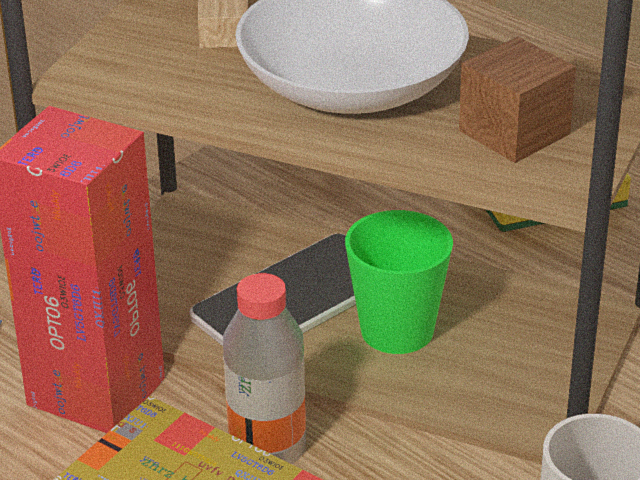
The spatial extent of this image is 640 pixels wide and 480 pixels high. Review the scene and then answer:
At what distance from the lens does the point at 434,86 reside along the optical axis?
109.4 cm

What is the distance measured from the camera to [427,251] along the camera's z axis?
48.25 inches

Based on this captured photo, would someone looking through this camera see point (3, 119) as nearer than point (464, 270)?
No

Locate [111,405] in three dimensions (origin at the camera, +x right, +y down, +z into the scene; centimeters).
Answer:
(-13.8, 11.0, 114.8)

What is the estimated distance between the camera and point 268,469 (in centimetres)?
109.1

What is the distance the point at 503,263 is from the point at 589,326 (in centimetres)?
26.8

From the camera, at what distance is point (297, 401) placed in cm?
111.5

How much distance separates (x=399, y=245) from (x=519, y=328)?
105mm

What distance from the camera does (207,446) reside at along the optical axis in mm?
1109

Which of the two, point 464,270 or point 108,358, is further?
point 464,270

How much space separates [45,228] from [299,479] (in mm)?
224

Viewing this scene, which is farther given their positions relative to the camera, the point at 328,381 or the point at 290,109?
the point at 328,381

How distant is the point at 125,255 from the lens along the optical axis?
1.110m

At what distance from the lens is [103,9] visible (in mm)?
2878

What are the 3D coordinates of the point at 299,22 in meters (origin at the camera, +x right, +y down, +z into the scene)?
(-0.014, -0.148, 1.174)

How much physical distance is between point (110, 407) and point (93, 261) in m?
0.122

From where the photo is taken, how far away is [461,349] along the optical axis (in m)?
1.223
